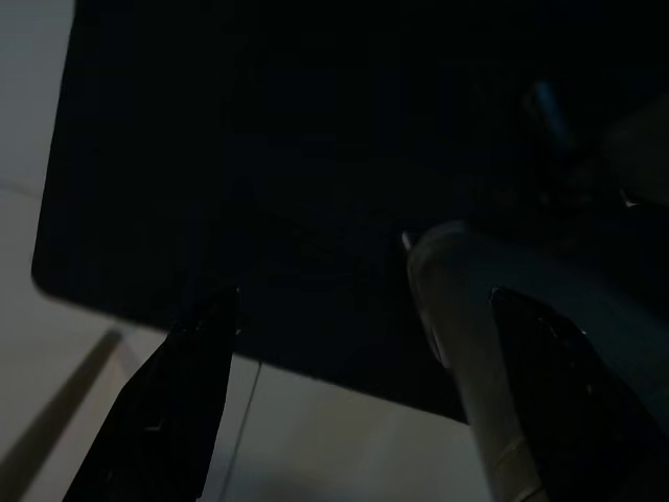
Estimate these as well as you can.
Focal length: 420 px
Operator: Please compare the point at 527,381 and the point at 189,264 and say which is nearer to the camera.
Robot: The point at 527,381.
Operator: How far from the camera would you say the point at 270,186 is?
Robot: ~18.5 in.
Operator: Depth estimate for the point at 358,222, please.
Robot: ~18.7 in.
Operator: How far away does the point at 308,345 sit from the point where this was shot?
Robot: ~20.0 in.
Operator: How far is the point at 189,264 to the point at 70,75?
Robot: ~9.4 in.
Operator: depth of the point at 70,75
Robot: ~17.6 in.
